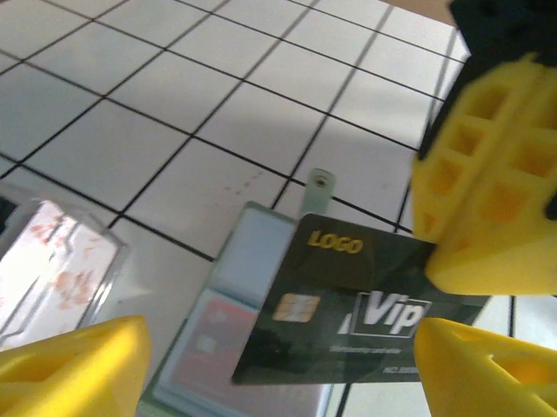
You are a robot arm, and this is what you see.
Measuring how far the red card at [204, 352] is from the dark card at [348, 322], with the tape's end hooked on the red card at [204, 352], which way does the tape run across the photo: right or left?
right
Sweeping left in the camera image, does the gripper travel away from or toward the red card at [204, 352]?
toward
